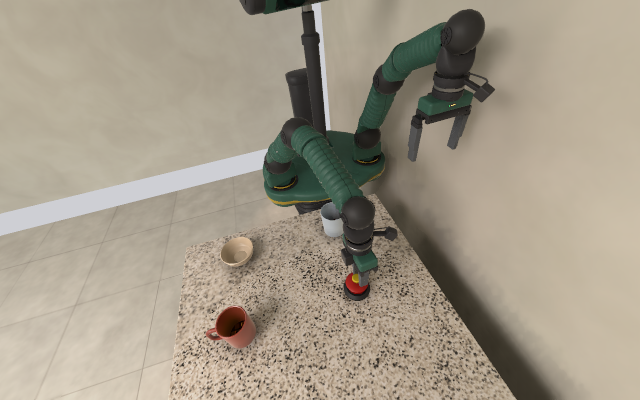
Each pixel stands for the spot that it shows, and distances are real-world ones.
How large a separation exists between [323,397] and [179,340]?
428mm

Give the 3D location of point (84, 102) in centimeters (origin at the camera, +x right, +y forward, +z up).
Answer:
(-214.9, 227.9, 89.0)

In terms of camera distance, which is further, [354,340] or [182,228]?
[182,228]

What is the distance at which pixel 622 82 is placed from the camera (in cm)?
37.9

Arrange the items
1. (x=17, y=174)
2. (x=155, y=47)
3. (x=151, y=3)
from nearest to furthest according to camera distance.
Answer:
(x=151, y=3) < (x=155, y=47) < (x=17, y=174)

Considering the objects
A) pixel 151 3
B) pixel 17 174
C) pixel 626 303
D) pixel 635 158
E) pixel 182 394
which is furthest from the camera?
pixel 17 174

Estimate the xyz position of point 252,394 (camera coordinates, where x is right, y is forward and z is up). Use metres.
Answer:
(-0.162, 0.600, -0.467)

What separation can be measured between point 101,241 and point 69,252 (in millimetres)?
257

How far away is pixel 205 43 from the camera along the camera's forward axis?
2246 millimetres

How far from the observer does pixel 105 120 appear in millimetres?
2419

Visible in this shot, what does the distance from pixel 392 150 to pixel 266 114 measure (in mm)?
2052

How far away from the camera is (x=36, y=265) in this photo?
7.041 ft

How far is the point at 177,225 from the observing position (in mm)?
2317

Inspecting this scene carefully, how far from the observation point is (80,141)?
8.124 feet

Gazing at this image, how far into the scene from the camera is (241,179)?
2.71 m

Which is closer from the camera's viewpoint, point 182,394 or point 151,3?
point 182,394

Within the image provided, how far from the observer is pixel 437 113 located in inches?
21.79

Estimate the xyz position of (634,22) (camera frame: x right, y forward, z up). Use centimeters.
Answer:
(44.3, 35.2, 25.0)

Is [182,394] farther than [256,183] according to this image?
No

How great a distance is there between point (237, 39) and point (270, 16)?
1.188ft

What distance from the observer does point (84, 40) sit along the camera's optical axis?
2.01 metres

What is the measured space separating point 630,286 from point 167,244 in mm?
2554

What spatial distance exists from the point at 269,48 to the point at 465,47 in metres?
2.40
